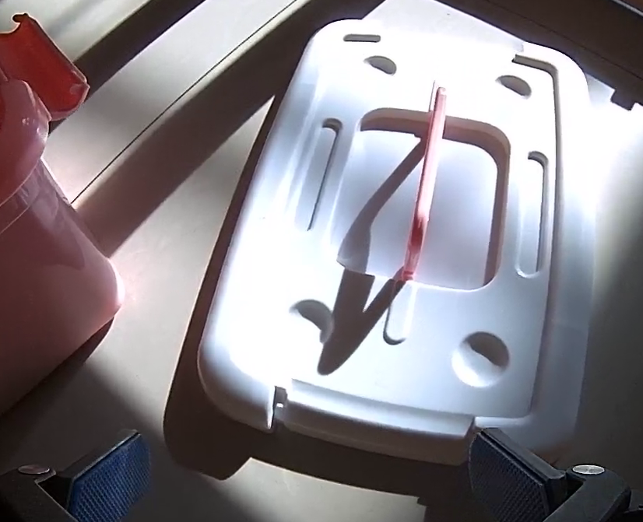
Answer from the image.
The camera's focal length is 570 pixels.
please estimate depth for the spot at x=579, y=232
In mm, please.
294 millimeters
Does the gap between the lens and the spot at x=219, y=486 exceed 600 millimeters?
no
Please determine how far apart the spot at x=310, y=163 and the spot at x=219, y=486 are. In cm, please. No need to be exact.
18 centimeters
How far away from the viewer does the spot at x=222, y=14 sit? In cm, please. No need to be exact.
43 centimeters
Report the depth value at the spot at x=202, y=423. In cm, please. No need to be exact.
29 centimeters
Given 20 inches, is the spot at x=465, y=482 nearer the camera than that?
yes
